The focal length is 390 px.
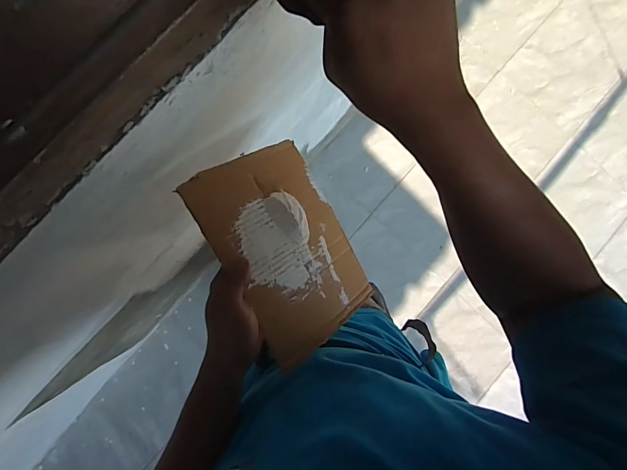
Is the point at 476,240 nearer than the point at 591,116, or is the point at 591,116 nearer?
the point at 476,240

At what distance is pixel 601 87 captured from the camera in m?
1.504

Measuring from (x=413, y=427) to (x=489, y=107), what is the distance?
1453mm

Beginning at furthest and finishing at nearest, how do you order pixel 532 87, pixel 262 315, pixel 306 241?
pixel 532 87, pixel 306 241, pixel 262 315

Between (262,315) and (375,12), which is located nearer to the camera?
(375,12)

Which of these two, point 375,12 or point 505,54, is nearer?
point 375,12

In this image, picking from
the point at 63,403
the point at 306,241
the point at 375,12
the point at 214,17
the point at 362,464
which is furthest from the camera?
the point at 63,403

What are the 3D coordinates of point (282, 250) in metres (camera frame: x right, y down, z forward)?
(-0.036, 0.019, 0.460)

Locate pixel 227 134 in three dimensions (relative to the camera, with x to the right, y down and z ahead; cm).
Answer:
(-10.7, -12.4, 47.8)

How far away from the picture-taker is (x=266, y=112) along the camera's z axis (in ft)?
1.787

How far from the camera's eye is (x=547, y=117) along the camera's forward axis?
5.048ft

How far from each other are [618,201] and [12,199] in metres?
1.883

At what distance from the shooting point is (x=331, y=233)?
521 millimetres

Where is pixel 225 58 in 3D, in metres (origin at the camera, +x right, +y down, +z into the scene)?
(-0.075, -0.150, 0.327)

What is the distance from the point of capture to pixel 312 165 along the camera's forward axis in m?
1.417

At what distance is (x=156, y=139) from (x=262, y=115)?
9.04 inches

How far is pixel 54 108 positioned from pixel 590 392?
0.410m

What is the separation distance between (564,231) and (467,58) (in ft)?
4.676

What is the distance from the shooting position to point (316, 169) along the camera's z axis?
1.425 metres

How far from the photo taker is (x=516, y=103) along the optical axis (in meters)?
1.464

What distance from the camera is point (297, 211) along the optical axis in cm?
46.8

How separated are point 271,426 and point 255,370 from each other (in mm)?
129

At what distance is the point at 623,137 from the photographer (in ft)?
4.929
